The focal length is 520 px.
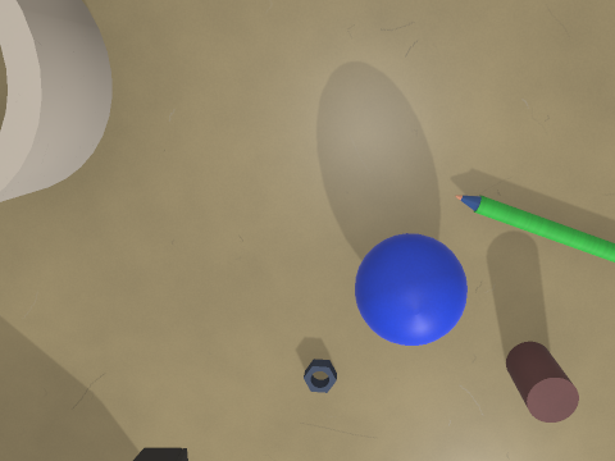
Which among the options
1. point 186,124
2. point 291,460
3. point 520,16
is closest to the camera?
point 520,16

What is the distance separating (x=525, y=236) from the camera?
213 millimetres

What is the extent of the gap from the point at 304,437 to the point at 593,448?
0.449 feet

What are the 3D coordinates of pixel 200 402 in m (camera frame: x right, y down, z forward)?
(-0.050, 0.081, 0.248)

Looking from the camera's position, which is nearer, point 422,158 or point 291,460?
point 422,158

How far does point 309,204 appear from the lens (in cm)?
21.8

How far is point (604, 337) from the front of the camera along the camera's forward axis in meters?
0.221

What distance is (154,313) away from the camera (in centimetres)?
23.8

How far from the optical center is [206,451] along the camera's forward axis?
0.255 metres

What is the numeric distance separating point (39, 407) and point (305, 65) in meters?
0.202

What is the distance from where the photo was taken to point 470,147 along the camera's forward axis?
0.676ft

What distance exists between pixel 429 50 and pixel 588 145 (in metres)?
0.075

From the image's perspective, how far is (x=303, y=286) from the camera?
8.98 inches

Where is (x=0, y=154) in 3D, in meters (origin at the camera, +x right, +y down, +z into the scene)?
(-0.098, -0.025, 0.175)

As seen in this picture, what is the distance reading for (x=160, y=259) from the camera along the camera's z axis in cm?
23.1

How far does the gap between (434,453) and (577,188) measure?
0.139m

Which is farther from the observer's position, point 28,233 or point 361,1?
point 28,233
